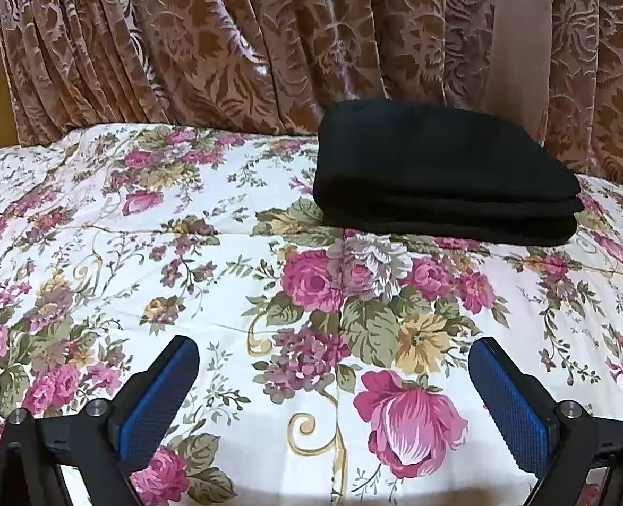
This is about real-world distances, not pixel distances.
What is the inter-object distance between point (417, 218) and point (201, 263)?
19.4 centimetres

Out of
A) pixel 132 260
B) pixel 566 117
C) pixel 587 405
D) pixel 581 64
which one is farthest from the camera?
pixel 566 117

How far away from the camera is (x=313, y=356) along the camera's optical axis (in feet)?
0.649

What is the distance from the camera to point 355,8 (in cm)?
36.2

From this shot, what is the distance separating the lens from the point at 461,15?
370 millimetres

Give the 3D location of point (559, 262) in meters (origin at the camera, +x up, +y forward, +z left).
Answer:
(-0.012, 0.264, -0.253)

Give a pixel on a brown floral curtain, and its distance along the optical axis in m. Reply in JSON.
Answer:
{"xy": [283, 5], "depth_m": 0.360}

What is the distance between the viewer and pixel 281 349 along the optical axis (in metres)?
0.201

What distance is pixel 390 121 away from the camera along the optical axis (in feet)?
1.138

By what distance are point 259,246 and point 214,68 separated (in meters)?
0.347

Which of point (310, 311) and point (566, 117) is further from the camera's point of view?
point (566, 117)

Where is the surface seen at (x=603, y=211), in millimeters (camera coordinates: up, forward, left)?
(61, 350, -449)

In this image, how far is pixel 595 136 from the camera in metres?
0.428

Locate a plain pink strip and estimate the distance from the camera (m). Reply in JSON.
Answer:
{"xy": [522, 5], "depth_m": 0.268}

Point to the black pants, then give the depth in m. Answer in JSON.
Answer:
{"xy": [442, 170], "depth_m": 0.281}

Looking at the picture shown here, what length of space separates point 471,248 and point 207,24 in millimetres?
463

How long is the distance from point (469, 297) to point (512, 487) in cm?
14.8

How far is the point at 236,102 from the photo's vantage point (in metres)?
0.494

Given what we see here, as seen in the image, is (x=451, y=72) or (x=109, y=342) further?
(x=451, y=72)

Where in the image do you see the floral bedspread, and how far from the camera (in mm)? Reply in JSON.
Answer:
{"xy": [177, 255], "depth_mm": 272}

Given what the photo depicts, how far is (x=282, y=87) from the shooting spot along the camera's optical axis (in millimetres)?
466
